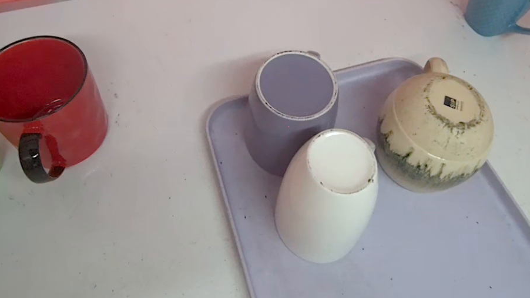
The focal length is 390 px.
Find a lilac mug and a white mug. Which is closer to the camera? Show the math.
Lilac mug: pixel (293, 106), depth ≈ 33.7 cm
White mug: pixel (327, 203), depth ≈ 28.4 cm
Compare the depths: 28.4 < 33.7
Closer: white mug
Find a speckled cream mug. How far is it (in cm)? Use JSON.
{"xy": [436, 130], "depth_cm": 33.5}
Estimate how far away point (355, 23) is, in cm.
52.7
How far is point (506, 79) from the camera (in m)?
0.490
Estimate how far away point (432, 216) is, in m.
0.383
